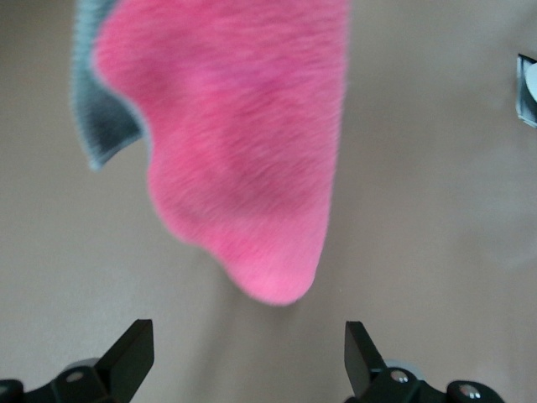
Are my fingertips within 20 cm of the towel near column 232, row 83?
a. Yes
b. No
a. Yes
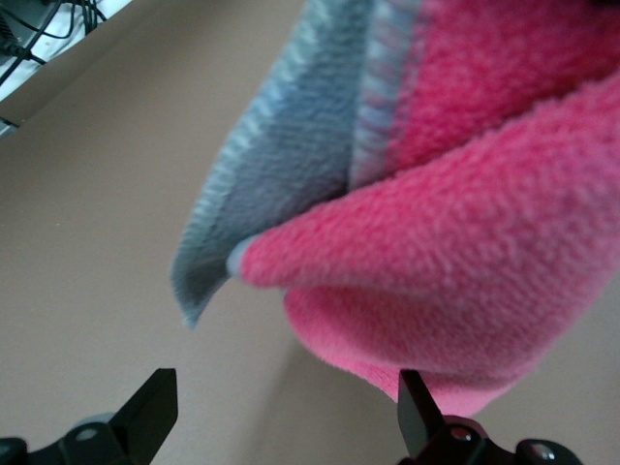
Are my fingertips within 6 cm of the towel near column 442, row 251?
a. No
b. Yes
a. No
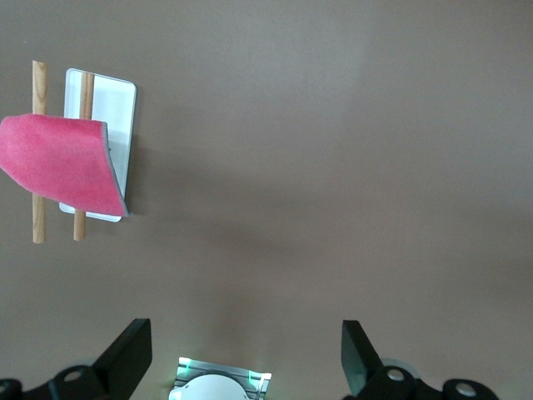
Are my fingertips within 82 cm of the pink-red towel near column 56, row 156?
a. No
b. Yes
b. Yes
